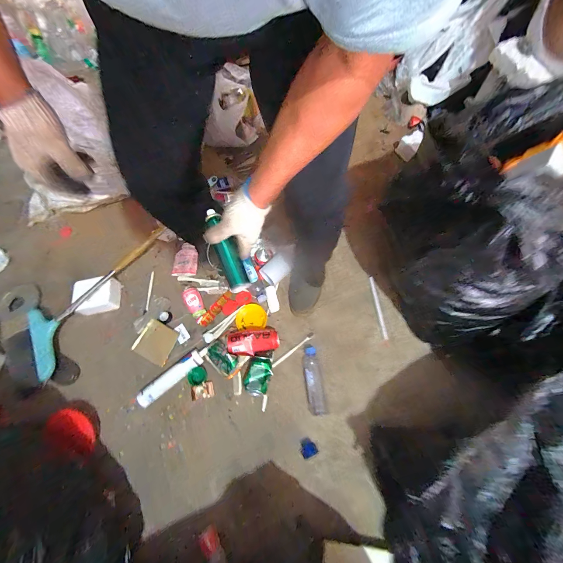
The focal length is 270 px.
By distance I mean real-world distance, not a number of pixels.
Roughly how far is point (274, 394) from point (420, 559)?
47.3 cm

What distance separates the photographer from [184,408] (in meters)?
0.83

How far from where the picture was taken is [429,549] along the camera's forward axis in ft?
1.83

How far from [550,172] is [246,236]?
2.393ft

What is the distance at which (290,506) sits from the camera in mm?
670

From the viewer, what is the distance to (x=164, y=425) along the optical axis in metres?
0.80

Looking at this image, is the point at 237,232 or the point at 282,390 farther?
the point at 282,390

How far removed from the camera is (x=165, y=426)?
2.630 ft

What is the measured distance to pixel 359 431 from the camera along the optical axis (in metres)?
0.74

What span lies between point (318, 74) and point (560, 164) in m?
0.66

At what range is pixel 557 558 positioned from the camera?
1.482ft

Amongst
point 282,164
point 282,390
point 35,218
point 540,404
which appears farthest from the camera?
point 35,218

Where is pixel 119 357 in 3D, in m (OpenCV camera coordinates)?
(-0.608, 0.284, 0.994)

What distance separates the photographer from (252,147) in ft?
3.52

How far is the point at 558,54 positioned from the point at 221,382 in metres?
1.30

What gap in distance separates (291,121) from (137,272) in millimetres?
946

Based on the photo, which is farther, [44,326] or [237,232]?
[44,326]

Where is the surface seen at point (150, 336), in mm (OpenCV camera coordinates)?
(-453, 189, 916)

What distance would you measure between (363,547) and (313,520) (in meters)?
0.12

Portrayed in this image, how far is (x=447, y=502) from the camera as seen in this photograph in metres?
0.56

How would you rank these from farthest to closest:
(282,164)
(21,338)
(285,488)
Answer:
(21,338) > (285,488) > (282,164)

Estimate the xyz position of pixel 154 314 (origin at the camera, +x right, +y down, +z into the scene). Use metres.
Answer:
(-0.461, 0.118, 0.963)
